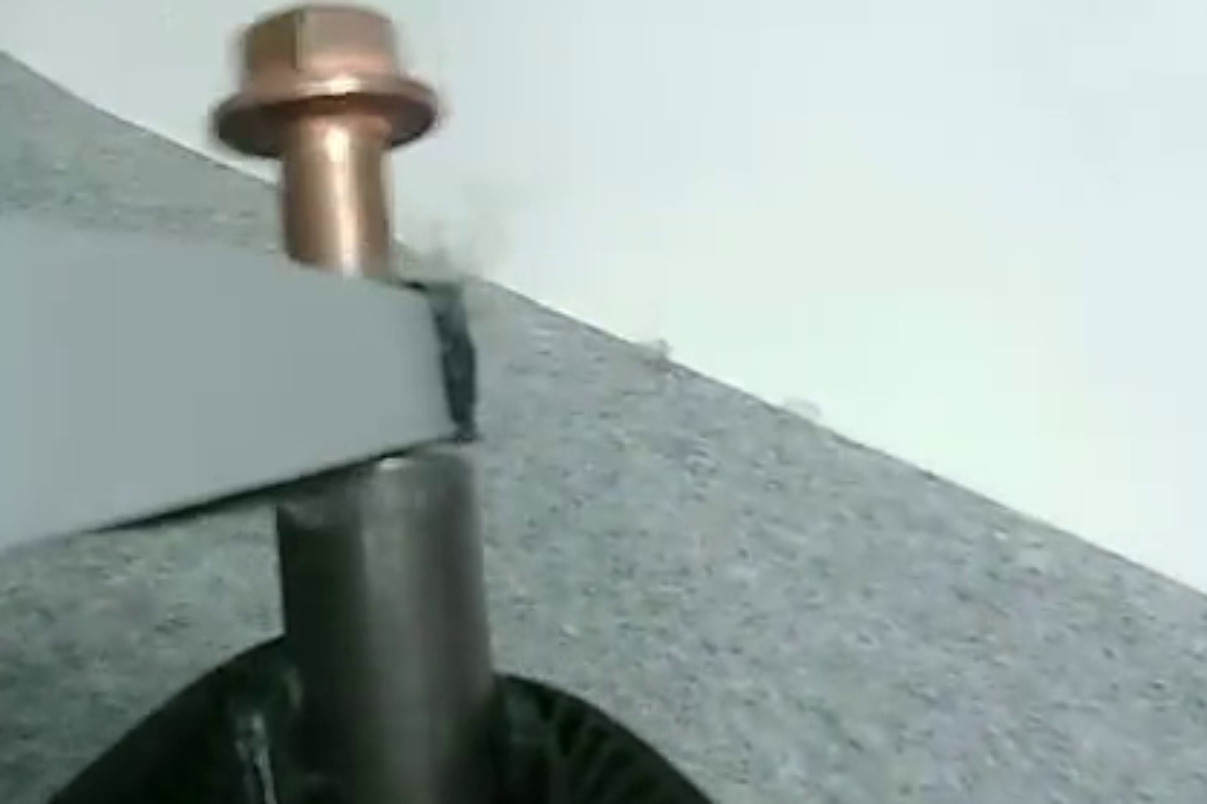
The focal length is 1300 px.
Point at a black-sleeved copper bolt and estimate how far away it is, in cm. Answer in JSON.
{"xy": [326, 99], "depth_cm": 11.6}
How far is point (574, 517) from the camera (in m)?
0.409
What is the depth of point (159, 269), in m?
0.087
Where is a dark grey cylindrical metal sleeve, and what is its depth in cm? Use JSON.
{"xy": [375, 540], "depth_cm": 10.7}
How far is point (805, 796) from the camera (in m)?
0.315
